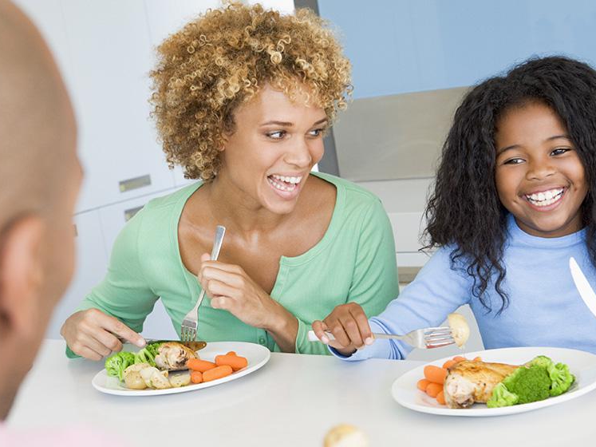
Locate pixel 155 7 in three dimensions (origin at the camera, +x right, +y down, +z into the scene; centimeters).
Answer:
(-60, -91, 362)

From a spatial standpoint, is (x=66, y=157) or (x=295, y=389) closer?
(x=66, y=157)

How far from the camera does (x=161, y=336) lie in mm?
3733

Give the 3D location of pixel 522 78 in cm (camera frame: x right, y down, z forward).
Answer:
(41, -27, 158)

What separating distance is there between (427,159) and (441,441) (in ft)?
7.30

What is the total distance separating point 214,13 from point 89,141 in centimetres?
163

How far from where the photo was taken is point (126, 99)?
3.43 meters

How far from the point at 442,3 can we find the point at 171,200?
1503 millimetres

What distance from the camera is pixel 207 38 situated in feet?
5.58

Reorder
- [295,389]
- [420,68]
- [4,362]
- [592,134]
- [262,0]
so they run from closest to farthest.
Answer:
1. [4,362]
2. [295,389]
3. [592,134]
4. [420,68]
5. [262,0]

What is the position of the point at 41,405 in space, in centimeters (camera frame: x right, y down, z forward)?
(-41, 29, 136)

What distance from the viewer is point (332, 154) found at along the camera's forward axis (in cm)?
336

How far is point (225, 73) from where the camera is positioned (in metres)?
1.64

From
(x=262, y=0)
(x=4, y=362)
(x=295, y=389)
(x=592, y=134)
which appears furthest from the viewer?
(x=262, y=0)

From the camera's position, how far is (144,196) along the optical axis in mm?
3515

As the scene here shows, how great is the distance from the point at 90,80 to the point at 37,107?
3.15 metres

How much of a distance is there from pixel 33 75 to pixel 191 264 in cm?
149

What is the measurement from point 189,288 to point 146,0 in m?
2.16

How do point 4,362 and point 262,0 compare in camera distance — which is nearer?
point 4,362

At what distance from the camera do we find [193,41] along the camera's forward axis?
5.61 ft

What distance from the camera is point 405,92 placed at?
3.10m

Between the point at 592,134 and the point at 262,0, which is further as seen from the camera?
the point at 262,0

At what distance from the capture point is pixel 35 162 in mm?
261
